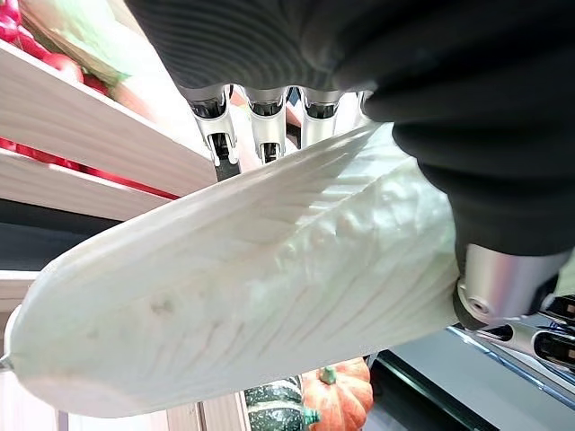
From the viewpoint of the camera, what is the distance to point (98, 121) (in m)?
0.24

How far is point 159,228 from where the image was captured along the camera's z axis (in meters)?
0.10

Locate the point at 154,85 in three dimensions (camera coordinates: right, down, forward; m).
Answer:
(-0.186, -0.195, 0.373)

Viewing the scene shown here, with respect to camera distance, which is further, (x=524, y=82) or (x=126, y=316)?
(x=126, y=316)

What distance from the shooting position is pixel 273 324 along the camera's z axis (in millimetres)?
93

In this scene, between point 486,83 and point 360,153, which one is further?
point 360,153

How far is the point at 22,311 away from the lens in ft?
0.33

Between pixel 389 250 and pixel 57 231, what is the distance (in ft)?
1.20

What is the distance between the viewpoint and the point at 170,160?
30.4 cm

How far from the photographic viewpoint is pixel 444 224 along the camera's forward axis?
90mm

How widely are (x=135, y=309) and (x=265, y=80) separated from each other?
84mm

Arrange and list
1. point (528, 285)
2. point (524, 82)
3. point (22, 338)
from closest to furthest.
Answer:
point (524, 82)
point (528, 285)
point (22, 338)

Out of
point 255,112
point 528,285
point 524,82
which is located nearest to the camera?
point 524,82

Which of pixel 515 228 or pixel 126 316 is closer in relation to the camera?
pixel 515 228

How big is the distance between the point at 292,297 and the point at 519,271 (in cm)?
6.2

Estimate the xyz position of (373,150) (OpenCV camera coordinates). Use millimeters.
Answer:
(27, -29, 98)

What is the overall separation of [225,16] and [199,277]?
0.07 metres

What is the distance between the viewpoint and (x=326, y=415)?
0.59 metres

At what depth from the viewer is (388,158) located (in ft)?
0.32

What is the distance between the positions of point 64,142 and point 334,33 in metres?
0.28

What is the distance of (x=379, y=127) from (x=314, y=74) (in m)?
0.04

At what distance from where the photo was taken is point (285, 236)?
0.09m

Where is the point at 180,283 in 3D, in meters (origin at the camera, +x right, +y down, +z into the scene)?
(-0.038, 0.017, 0.095)
